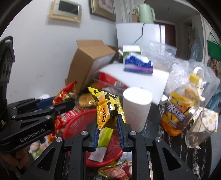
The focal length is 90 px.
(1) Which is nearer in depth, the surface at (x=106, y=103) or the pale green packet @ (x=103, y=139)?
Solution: the surface at (x=106, y=103)
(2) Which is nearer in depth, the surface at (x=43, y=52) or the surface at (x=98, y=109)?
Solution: the surface at (x=98, y=109)
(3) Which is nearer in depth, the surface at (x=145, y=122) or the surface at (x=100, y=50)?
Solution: the surface at (x=145, y=122)
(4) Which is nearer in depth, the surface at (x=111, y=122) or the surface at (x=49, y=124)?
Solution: the surface at (x=49, y=124)
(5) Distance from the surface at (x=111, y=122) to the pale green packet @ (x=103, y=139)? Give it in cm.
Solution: approximately 12.5 cm
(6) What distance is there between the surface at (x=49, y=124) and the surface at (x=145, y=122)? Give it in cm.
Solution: approximately 23.8 cm
